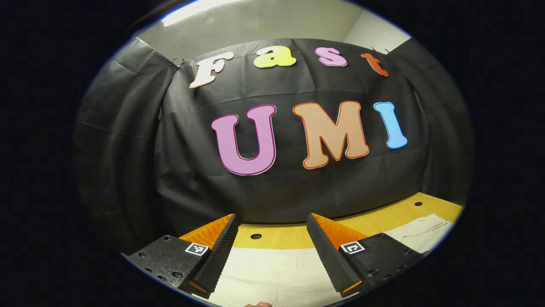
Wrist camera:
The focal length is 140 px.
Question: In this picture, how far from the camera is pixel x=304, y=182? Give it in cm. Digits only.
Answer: 55.5

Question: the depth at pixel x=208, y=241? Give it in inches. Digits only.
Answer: 3.1

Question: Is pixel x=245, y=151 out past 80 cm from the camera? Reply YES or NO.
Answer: NO

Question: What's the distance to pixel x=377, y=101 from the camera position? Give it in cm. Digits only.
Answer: 53.0

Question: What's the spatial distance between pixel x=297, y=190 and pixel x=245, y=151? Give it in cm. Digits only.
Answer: 29.1

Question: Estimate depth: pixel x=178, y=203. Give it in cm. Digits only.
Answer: 57.4

